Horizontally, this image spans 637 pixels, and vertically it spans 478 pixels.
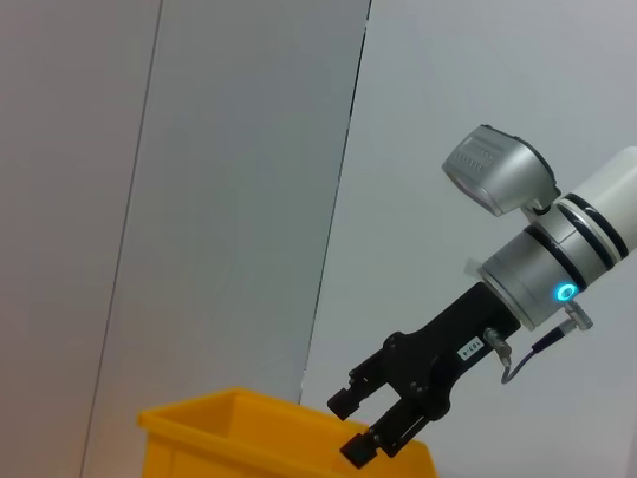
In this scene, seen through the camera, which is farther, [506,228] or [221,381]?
[506,228]

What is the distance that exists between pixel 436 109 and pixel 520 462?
0.438 meters

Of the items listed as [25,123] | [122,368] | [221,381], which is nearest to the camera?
[25,123]

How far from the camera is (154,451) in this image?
523mm

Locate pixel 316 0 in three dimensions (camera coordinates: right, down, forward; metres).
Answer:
(-0.003, -0.262, 0.797)

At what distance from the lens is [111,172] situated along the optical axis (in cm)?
54.6

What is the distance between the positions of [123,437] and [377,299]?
39.5 cm

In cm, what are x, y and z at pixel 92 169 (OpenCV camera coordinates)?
(-16.4, -5.1, 52.7)

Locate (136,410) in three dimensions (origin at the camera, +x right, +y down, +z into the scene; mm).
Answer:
(-157, 148, 624)

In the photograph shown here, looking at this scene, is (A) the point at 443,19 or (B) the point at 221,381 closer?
(B) the point at 221,381

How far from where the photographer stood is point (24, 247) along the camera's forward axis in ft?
1.586

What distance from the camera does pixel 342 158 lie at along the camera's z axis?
0.936 m

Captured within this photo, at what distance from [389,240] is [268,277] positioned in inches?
7.33

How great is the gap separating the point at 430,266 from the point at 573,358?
19.6 centimetres

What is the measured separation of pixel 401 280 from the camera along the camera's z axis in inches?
35.64

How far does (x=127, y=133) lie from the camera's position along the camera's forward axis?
553 mm

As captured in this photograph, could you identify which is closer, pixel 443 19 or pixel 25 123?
pixel 25 123

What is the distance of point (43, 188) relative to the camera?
489 mm

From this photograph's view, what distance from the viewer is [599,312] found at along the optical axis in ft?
2.726

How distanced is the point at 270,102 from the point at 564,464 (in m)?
0.530

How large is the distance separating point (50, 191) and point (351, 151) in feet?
1.639

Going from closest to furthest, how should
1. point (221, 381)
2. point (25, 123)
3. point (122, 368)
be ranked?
point (25, 123) → point (122, 368) → point (221, 381)

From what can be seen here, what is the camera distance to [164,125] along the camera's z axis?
59.3cm
